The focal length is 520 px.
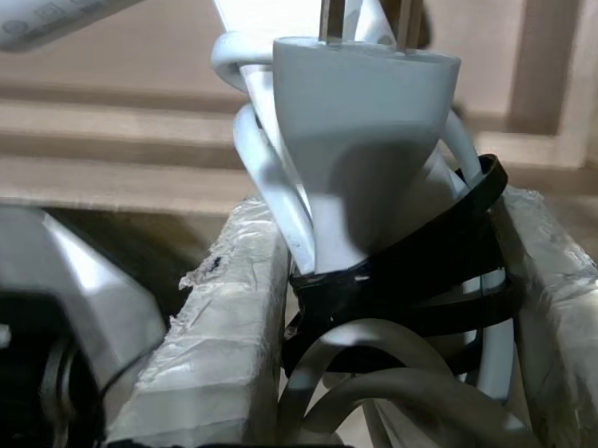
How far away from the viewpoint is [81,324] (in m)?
0.552

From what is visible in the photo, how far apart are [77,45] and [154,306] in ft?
0.854

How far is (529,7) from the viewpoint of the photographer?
37.8 centimetres

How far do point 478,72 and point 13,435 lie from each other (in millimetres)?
659

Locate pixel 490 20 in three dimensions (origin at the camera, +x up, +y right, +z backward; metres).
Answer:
(0.159, 0.150, -0.389)

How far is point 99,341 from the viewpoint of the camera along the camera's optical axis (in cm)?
55.6

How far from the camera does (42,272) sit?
540 mm

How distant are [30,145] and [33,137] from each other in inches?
1.03

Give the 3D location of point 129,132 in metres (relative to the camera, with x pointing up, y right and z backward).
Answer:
(0.058, -0.107, -0.342)

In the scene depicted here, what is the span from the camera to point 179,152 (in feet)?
1.011

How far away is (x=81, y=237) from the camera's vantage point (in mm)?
536

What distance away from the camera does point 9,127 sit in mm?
348

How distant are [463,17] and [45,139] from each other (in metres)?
0.307

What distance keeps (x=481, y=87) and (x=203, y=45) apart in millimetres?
228

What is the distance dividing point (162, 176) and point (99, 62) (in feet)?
0.747

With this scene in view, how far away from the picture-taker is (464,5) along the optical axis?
387mm

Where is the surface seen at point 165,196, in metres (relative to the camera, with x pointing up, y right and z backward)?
(0.014, -0.066, -0.266)

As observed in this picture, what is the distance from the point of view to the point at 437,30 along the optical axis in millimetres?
396
